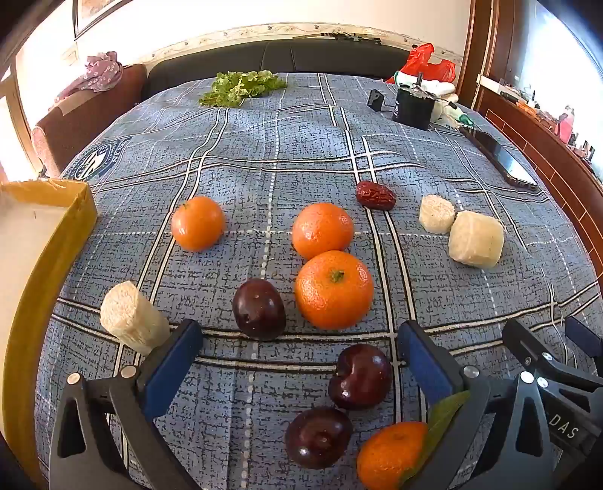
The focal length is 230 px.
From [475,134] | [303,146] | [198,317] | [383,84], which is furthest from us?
[383,84]

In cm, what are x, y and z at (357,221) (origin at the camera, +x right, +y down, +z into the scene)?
(3.9, -2.2, 15.4)

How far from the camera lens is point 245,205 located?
161 mm

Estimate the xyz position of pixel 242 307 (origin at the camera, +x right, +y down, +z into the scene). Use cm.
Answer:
(-2.5, 2.3, 9.7)

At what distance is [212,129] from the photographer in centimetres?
24.1

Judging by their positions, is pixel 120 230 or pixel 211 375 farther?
pixel 120 230

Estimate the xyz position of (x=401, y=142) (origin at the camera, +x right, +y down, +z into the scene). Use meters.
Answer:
(0.112, -0.124, 0.219)

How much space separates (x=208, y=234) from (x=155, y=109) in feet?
1.419

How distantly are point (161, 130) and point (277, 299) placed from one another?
1.071 feet

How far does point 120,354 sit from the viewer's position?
0.314 ft

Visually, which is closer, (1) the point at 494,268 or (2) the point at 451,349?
(2) the point at 451,349

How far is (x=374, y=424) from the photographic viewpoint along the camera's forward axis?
0.082 m

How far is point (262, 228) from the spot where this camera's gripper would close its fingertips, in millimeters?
60

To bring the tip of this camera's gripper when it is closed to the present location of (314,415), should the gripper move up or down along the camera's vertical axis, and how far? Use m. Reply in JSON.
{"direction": "down", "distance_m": 0.026}

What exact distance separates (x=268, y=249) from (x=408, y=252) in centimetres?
9.0

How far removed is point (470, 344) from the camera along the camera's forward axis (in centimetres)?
10.1

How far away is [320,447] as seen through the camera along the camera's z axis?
6.0 cm

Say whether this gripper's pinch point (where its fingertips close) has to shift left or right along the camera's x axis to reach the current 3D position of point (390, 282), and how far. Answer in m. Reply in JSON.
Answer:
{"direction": "right", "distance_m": 0.052}

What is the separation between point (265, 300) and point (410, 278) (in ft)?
0.286

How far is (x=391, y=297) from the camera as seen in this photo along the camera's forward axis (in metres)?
0.122

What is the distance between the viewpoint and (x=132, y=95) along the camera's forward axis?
0.942 m

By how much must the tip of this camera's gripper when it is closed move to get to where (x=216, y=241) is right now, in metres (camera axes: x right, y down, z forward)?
(-0.051, -0.042, 0.006)

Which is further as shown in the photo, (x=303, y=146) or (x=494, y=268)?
(x=303, y=146)

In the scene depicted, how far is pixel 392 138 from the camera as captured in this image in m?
0.223

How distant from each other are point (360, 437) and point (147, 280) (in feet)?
0.494

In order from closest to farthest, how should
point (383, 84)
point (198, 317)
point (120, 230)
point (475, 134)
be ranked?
point (198, 317) < point (120, 230) < point (475, 134) < point (383, 84)

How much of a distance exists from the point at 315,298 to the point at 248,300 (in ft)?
0.095
